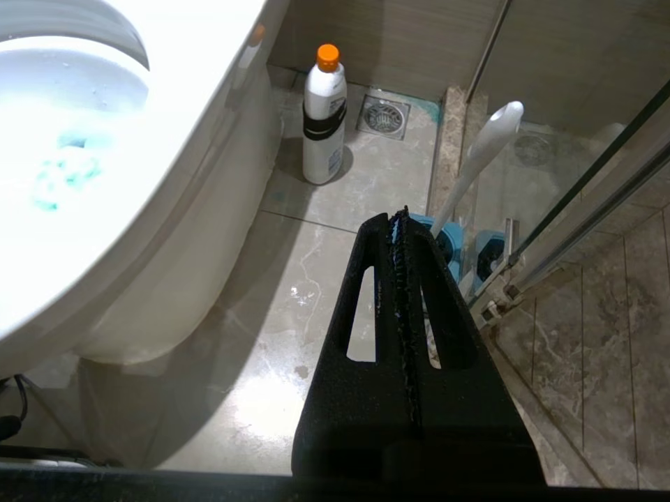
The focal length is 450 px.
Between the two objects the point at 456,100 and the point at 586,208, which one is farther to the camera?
the point at 456,100

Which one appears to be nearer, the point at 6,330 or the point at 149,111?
the point at 6,330

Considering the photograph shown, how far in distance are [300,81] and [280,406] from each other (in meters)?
0.677

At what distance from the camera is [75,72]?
52.5 centimetres

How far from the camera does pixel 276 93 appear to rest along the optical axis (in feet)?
3.161

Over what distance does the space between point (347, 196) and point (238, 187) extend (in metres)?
0.227

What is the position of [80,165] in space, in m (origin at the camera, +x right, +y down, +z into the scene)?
(-0.305, -0.103, 0.544)

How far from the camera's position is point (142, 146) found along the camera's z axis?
381 mm

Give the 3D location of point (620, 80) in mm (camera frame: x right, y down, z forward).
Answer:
(511, -306, 782)

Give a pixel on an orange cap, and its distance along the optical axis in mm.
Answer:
(327, 58), 640 mm

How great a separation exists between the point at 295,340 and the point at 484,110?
1.924ft

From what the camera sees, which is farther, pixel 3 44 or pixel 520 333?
pixel 520 333

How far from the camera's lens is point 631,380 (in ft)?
2.311

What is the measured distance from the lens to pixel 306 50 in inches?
37.24

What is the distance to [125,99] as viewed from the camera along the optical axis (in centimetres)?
52.7

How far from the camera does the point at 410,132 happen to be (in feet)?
3.093

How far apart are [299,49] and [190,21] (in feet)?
1.825

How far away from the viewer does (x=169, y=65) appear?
0.415 metres
